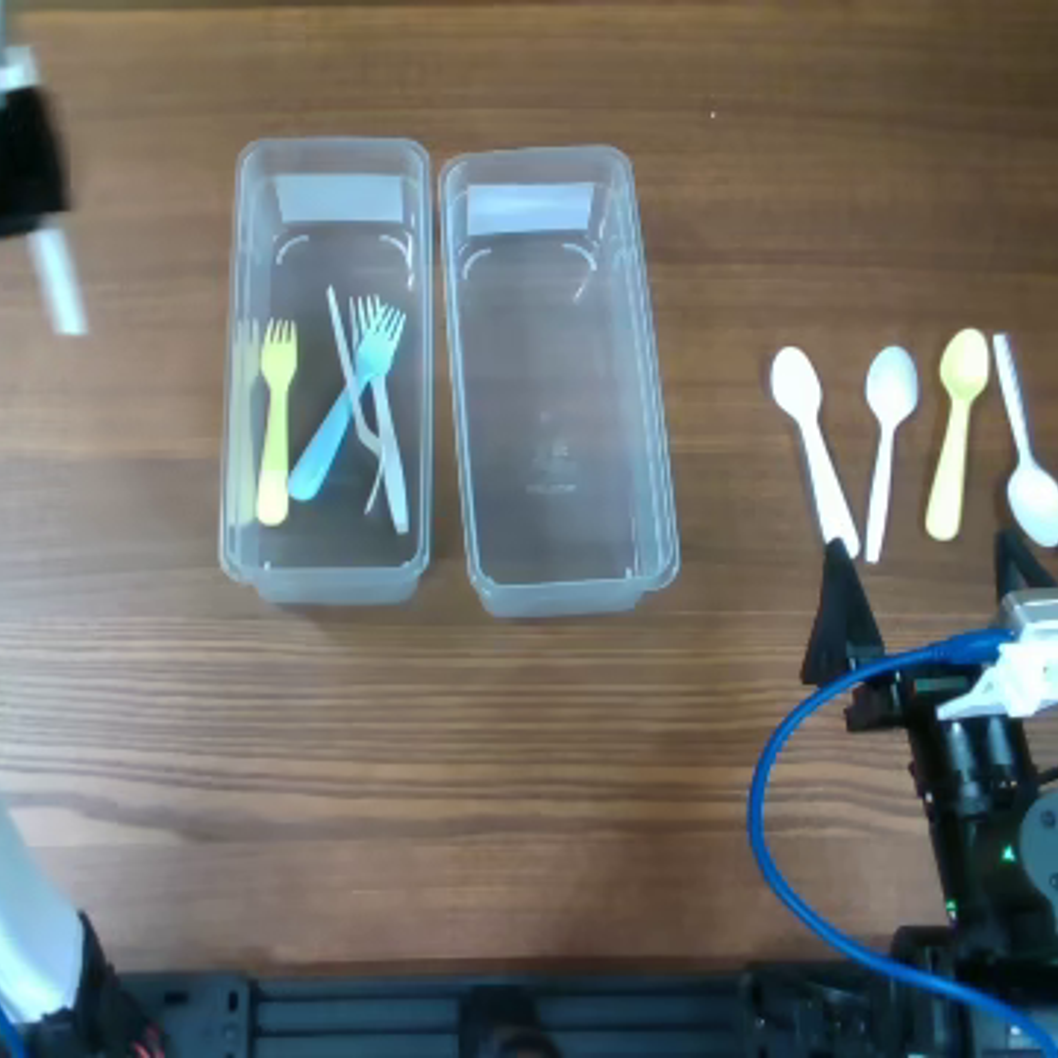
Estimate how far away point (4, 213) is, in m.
0.690
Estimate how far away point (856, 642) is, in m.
0.682
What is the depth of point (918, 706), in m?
0.683
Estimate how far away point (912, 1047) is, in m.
0.710
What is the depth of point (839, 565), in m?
0.722
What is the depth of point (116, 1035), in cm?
71.4
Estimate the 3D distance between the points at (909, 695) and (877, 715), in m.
0.025
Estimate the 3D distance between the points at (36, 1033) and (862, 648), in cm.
45.8
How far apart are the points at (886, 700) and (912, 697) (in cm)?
1.4
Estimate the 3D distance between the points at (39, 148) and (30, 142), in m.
0.006
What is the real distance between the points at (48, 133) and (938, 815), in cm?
57.1
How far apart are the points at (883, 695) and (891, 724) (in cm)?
4.7
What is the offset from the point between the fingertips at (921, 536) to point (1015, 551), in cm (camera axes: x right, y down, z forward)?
4.9, 0.8, -0.8
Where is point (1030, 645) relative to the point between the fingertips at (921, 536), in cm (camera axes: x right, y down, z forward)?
5.5, 5.9, -1.2
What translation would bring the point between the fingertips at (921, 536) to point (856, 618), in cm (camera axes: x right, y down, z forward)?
-5.1, 4.2, -5.1
